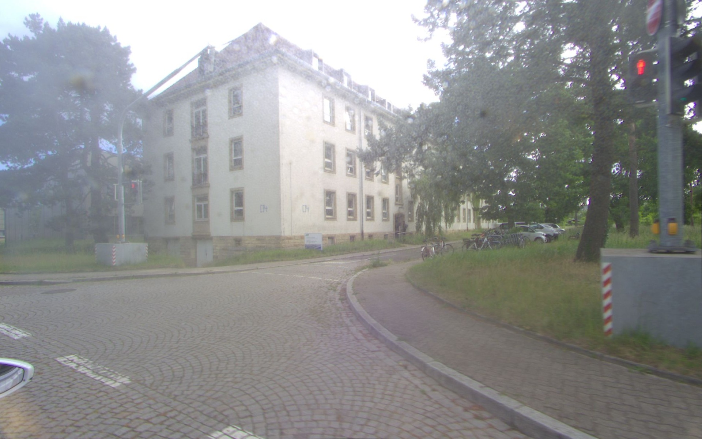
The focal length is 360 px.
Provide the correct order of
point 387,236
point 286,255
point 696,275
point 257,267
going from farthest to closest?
point 387,236 > point 286,255 > point 257,267 > point 696,275

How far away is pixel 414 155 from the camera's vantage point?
11.7m

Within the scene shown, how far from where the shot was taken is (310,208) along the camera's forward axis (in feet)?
82.6

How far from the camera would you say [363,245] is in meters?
25.1

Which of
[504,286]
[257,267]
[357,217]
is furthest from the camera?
[357,217]

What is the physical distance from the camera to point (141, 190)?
1473cm

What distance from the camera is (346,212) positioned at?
28.9 meters

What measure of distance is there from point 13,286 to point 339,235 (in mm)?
19663

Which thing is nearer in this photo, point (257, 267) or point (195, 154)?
point (257, 267)

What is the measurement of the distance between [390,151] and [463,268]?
13.0 feet

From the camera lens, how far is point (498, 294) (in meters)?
6.95

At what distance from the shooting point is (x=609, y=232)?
11116 mm

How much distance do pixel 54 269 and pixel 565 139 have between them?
2545 centimetres

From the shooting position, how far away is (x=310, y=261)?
17.7 meters

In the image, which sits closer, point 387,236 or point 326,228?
point 326,228

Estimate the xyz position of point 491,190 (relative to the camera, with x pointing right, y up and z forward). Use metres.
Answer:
(9.59, 2.35, 24.51)

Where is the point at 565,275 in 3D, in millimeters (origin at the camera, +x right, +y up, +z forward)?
(5457, -1207, 9158)

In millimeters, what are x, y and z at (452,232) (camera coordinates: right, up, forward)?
(12158, -727, 43403)

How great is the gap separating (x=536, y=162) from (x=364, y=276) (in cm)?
1558

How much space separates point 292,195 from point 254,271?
1102 cm

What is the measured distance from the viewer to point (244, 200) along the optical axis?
2465 centimetres

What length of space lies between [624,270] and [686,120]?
1.88 m

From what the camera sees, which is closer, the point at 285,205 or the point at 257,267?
the point at 257,267
